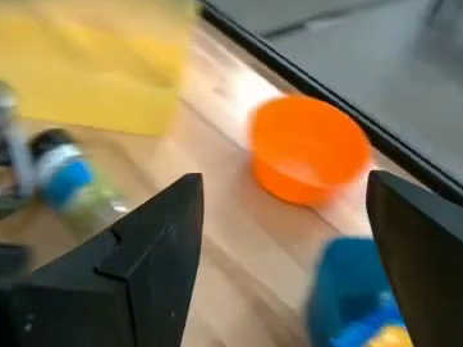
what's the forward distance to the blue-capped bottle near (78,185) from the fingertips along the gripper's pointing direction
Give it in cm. Approximately 17.1 centimetres
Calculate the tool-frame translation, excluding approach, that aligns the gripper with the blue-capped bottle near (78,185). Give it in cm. Left: 13.9 centimetres / down: 9.1 centimetres
